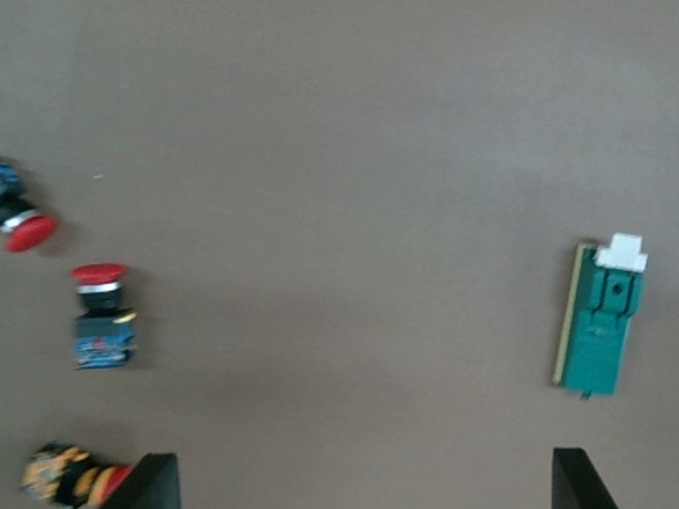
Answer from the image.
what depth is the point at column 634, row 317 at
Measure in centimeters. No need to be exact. 52
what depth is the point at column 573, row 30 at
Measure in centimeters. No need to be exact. 50
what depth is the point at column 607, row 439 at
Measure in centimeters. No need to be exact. 53
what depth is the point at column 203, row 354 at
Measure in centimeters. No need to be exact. 54
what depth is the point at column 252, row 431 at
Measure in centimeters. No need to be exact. 54
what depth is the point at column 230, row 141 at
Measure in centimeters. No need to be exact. 52
